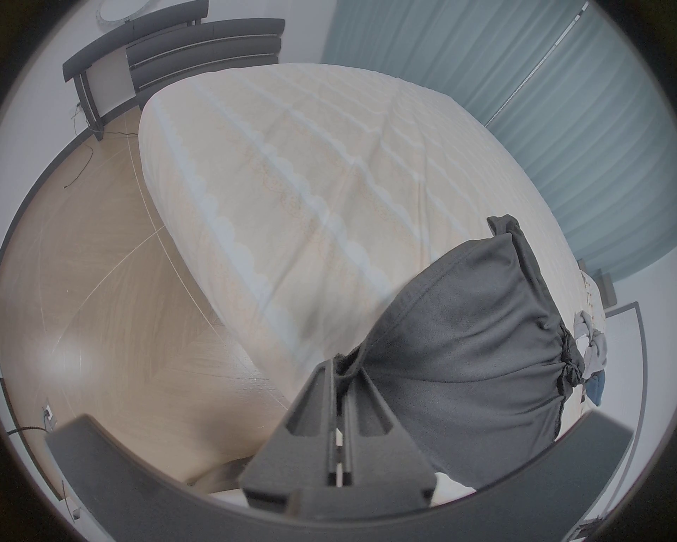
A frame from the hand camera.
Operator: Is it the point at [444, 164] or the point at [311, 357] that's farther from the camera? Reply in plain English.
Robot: The point at [444, 164].
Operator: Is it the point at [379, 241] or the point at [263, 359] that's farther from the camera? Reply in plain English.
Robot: The point at [379, 241].
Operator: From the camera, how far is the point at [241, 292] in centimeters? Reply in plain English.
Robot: It's roughly 11.9cm from the lens.
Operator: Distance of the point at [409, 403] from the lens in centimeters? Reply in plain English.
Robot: Estimated at 11.0cm.
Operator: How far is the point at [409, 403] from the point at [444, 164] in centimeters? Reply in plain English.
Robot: Estimated: 32.9cm.
